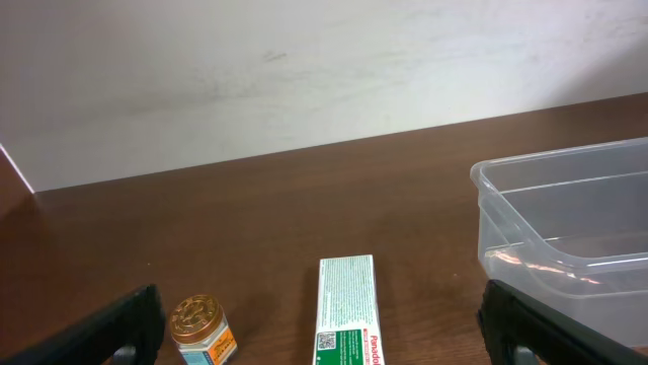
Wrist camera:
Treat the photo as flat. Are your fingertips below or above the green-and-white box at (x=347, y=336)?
above
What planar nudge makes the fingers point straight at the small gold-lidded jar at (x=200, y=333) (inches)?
3.5 inches to the left and 5.1 inches down
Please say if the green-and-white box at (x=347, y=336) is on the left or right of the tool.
right
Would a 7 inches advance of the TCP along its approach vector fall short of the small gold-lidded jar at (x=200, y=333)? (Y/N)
N
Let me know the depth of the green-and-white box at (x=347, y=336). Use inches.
9.5 inches
